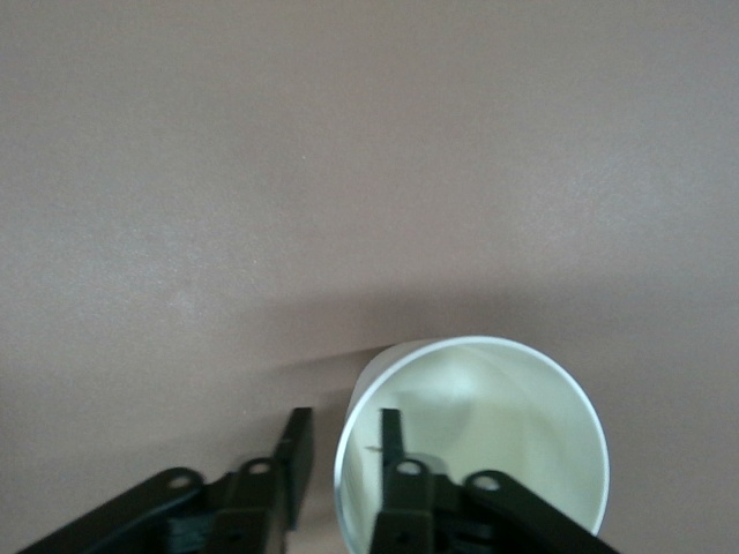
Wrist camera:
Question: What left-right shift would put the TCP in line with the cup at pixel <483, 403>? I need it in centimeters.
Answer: Probably 5.8 cm to the right.

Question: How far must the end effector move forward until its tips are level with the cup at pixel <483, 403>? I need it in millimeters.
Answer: The cup at pixel <483, 403>: 29 mm.

